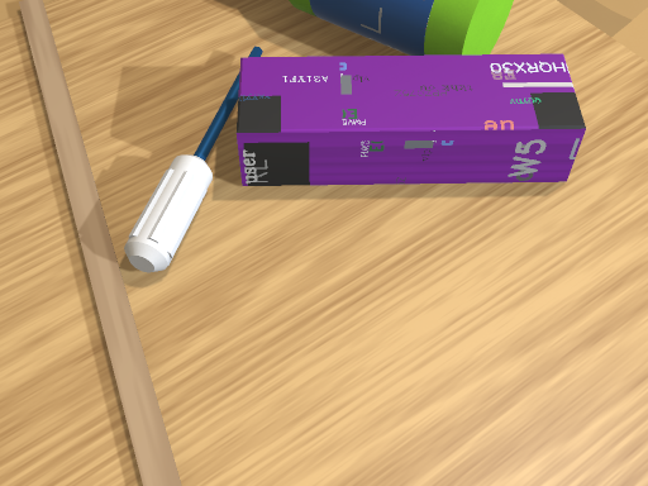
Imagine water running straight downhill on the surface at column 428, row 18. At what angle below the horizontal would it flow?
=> 72°
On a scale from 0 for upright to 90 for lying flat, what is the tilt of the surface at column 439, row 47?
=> 6°
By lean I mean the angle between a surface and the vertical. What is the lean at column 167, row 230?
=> 38°
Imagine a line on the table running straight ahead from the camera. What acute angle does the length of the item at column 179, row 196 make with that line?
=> 17°
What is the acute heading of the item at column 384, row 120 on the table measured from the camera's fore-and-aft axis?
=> 88°
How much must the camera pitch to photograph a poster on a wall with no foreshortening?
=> 53°
